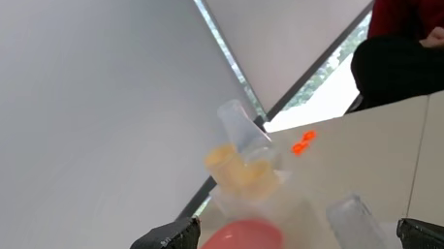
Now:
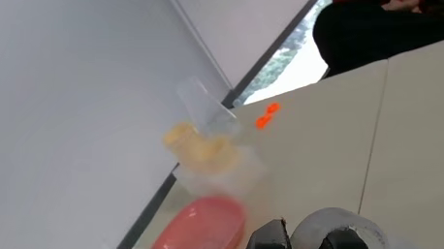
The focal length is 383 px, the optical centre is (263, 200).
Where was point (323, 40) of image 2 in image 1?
[361, 72]
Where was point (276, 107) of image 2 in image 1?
[313, 134]
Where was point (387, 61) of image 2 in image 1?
[427, 97]
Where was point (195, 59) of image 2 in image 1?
[232, 82]
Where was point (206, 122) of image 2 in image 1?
[244, 145]
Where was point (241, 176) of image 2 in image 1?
[281, 202]
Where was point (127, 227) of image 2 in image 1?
hidden
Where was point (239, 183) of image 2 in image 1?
[278, 209]
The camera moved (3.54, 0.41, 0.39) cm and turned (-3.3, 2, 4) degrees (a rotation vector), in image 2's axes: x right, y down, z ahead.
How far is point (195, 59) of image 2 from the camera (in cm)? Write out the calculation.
Same point in image 1: (232, 82)
Lens distortion: small
Without the rotation = (232, 82) rotated by (3.3, -2, -4) degrees = (209, 60)
Parallax in x = 209 - 195 = 14 px
Pixels from centre = 209 - 263 = -54 px
Depth = (focal length · move right - pixels from centre · move ahead) / parallax = (383 · 3.54 - (-54) · 0.39) / 14 = (1355.82 - (-21.06)) / 14 = 1376.88 / 14 = 98.3 cm
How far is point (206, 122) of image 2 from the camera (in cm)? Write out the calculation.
Same point in image 1: (244, 145)
Lens distortion: small
Without the rotation = (244, 145) rotated by (3.3, -2, -4) degrees = (226, 124)
Parallax in x = 226 - 206 = 20 px
Pixels from centre = 226 - 263 = -37 px
Depth = (focal length · move right - pixels from centre · move ahead) / parallax = (383 · 3.54 - (-37) · 0.39) / 20 = (1355.82 - (-14.43)) / 20 = 1370.25 / 20 = 68.5 cm
